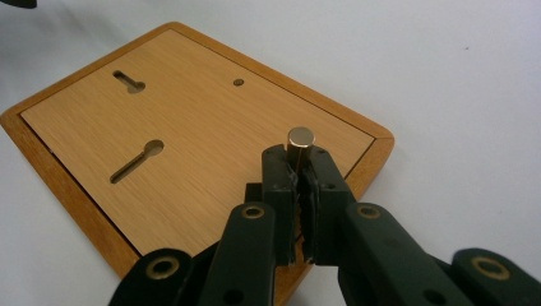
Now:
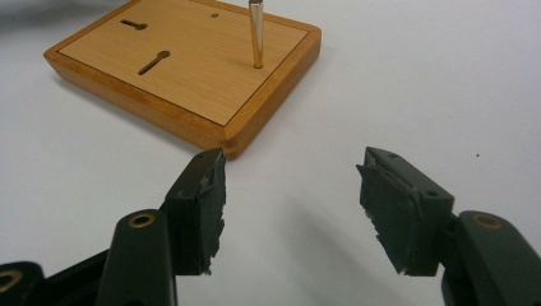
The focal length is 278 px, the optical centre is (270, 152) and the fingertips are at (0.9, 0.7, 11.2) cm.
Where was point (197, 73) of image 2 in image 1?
[193, 197]
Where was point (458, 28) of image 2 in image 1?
out of view
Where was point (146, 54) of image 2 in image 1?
[130, 141]
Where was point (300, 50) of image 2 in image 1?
[360, 174]
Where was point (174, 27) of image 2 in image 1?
[179, 95]
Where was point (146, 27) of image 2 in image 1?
[142, 89]
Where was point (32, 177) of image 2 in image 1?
out of view
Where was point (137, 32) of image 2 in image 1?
[128, 96]
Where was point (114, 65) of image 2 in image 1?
[82, 156]
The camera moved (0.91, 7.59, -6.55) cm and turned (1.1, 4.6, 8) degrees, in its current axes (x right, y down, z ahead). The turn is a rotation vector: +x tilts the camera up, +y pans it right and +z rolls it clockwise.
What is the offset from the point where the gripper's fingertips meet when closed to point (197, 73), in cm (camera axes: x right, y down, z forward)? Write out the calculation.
Match in image 1: (193, 197)
Lens distortion: small
Corrected for the turn = (193, 197) rotated by (-1.1, -4.6, -8) degrees = (176, 216)
Disparity in y = 216 - 73 = 143 px
Pixels from centre = 216 - 152 = 64 px
Depth = (focal length · move down - pixels from centre · move ahead) / disparity = (278 · 7.59 - 64 · (-6.55)) / 143 = (2110.02 - (-419.2)) / 143 = 2529.22 / 143 = 17.7 cm
Right of the camera = (x - centre x) · depth / focal length = (197 - 270) · 17.7 / 278 = -4.6 cm
Down from the camera = (y - centre y) · depth / focal length = (73 - 152) · 17.7 / 278 = -5.0 cm
From the fingertips = (right, down, depth) - fingertips = (-4.6, -5.0, 17.7) - (0.9, 0.7, 11.2) = (-5.5, -5.7, 6.5) cm
Would closing now pinch that exact spot? no
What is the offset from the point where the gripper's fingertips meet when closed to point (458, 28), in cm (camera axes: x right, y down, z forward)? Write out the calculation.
Match in image 1: out of view, so can't triangulate
Depth ≈ 22.6 cm
Right of the camera ≈ 15.5 cm
Down from the camera ≈ -10.2 cm
From the fingertips = (right, down, depth) - fingertips = (15.5, -10.2, 22.6) - (0.9, 0.7, 11.2) = (14.6, -10.9, 11.4) cm
Would closing now pinch that exact spot? no
